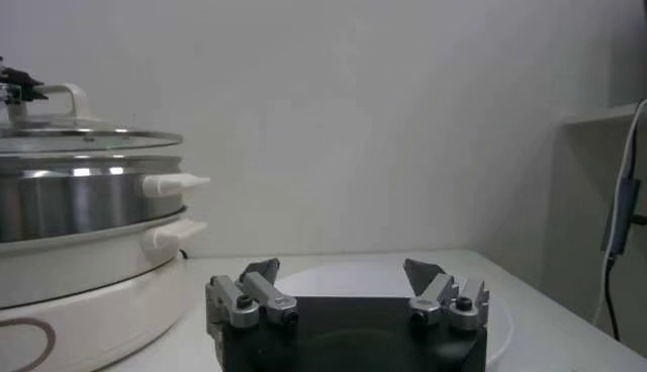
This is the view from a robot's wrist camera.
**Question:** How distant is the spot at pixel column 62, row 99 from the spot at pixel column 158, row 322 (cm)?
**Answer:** 60.4 cm

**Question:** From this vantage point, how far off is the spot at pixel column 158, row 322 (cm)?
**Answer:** 38.7 cm

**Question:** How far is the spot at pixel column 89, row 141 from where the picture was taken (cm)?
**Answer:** 32.2 cm

